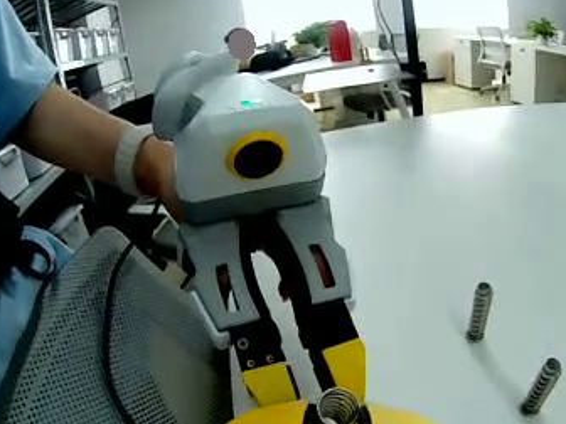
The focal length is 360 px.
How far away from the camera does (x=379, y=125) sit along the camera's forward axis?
31.83 inches

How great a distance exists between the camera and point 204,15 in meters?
3.934

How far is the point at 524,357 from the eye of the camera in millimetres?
226

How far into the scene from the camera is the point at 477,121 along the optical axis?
736 millimetres

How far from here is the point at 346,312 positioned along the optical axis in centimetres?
16.3

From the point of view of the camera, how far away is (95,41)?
2.486 m

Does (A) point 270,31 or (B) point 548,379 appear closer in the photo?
(B) point 548,379

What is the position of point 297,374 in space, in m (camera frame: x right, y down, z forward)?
(0.009, 0.135, 0.276)

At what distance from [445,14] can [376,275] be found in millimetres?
4868

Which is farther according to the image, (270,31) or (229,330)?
(270,31)

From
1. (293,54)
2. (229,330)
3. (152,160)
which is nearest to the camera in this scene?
(229,330)

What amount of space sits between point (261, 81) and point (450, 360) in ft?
0.815

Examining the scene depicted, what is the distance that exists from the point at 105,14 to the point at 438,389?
159.22 inches

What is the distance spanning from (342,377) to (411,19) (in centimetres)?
106.8

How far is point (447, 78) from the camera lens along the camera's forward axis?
14.224 ft

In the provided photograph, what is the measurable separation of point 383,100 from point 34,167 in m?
2.401

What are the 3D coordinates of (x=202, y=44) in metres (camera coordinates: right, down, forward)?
(-1.052, -2.107, 4.091)

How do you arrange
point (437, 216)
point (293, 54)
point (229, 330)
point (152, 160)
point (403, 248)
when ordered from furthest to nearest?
point (293, 54)
point (437, 216)
point (403, 248)
point (152, 160)
point (229, 330)

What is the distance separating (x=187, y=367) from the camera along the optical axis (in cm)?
28.8

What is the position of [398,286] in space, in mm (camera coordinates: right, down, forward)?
(115, 75, 340)

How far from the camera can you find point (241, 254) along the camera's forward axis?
7.18 inches

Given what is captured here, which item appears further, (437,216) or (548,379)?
(437,216)

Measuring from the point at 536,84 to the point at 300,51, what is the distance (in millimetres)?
2420
